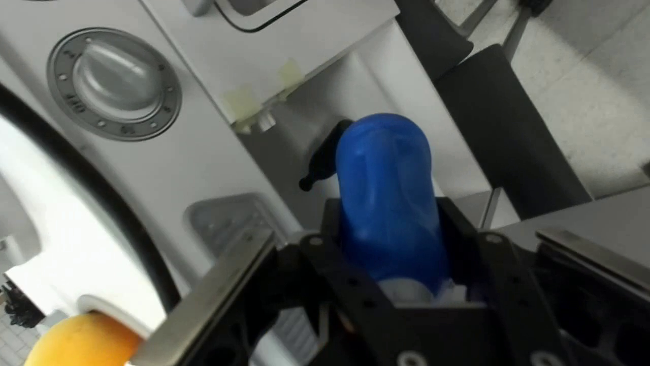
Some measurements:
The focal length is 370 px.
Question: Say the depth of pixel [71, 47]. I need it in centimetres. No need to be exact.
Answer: 16 cm.

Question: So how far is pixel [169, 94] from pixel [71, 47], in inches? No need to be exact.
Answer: Best guess: 2 in.

